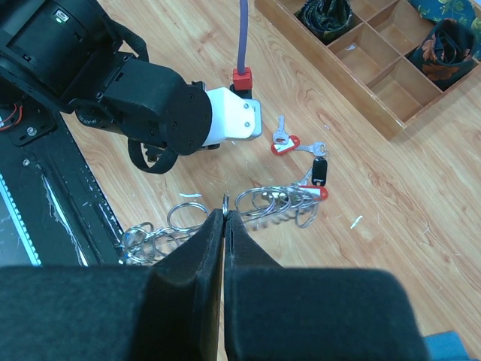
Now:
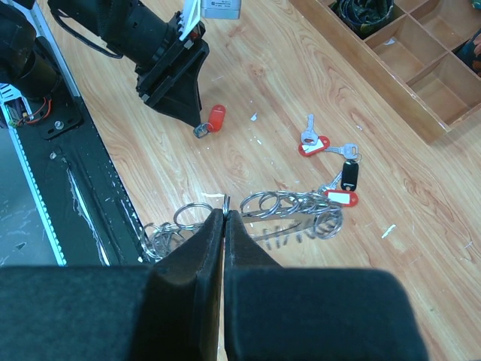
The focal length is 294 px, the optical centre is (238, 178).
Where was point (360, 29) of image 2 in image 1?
[323, 36]
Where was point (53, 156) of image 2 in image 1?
[27, 162]
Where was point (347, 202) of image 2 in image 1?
[318, 197]
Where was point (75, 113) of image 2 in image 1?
[48, 120]
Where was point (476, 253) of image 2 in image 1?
[433, 238]
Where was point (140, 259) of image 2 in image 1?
[120, 262]
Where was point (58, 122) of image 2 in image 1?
[30, 129]
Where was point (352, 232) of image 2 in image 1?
[323, 224]
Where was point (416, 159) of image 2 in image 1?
[379, 155]
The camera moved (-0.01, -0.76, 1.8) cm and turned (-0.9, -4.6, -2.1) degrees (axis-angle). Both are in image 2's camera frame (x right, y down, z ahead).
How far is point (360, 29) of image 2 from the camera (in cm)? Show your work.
In image 1: (323, 36)
Lens distortion: small
Without the rotation = (323, 36) rotated by (0.9, 4.6, 2.1) degrees = (356, 30)
Shift in x = 356 − 360 = -4 px, too small to triangulate
Estimated depth ≈ 42.2 cm
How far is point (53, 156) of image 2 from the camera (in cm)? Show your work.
In image 1: (27, 162)
Lens distortion: small
Without the rotation = (27, 162) rotated by (0.9, 4.6, 2.1) degrees = (61, 151)
Shift in x = 61 − 53 = 8 px, too small to triangulate
Estimated depth ≈ 45.9 cm
